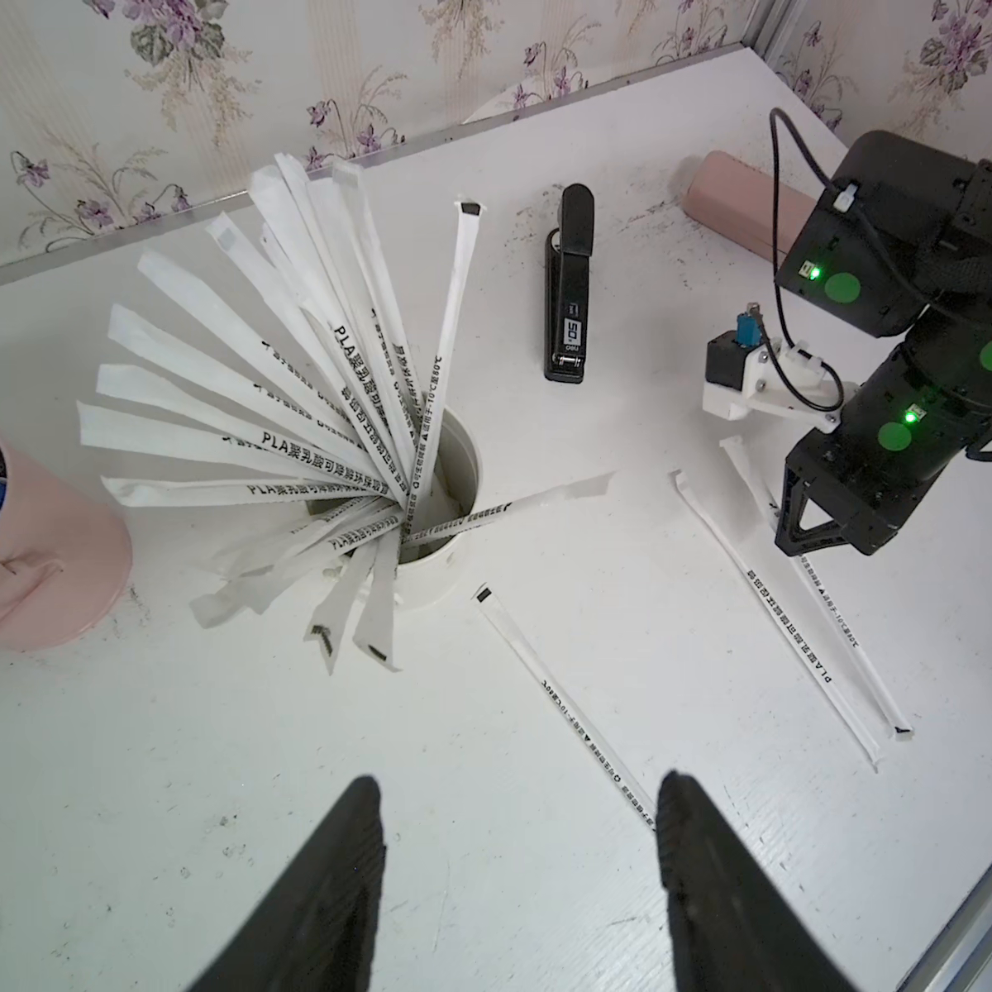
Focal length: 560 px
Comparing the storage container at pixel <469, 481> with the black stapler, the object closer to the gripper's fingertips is the storage container.
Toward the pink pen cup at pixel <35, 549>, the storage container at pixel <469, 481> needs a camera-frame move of 206 mm to the left, 31 mm down and 44 mm back.
